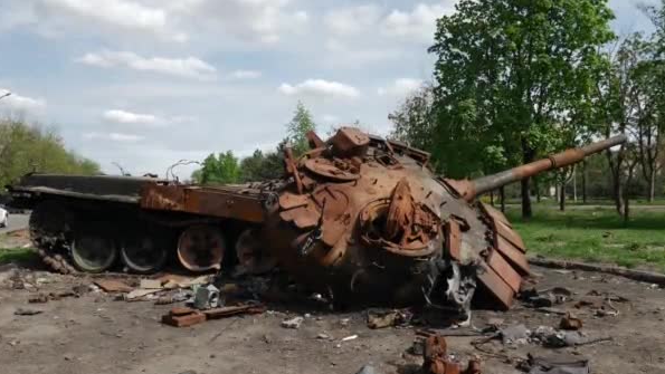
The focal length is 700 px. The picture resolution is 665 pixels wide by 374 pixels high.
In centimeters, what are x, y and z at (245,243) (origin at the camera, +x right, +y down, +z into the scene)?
(-148, 97, 1198)

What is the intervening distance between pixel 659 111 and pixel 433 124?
33.7ft

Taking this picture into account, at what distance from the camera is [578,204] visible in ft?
163

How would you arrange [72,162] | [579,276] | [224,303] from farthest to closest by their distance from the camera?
[72,162], [579,276], [224,303]

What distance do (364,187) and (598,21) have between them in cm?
2156

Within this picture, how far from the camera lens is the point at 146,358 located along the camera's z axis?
656 cm

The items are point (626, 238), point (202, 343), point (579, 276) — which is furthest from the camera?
point (626, 238)

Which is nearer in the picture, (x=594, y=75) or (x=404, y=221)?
(x=404, y=221)

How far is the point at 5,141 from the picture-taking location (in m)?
54.1

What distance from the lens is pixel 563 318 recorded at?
743 centimetres

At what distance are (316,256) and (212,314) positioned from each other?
1387 millimetres

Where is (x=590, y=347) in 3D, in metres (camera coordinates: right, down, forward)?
(2.48, 1.54, 6.76)

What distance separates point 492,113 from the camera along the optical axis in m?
26.8

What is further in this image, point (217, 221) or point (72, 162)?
point (72, 162)

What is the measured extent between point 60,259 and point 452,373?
361 inches

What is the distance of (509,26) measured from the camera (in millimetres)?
26431

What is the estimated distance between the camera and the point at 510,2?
2736cm

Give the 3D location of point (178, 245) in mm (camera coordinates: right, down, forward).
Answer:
(-2658, 1002, 12140)

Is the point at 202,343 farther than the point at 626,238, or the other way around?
the point at 626,238

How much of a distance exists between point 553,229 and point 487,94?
736cm

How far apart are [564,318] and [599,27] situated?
866 inches

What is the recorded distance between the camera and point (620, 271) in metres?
11.3

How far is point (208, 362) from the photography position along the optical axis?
21.1 ft
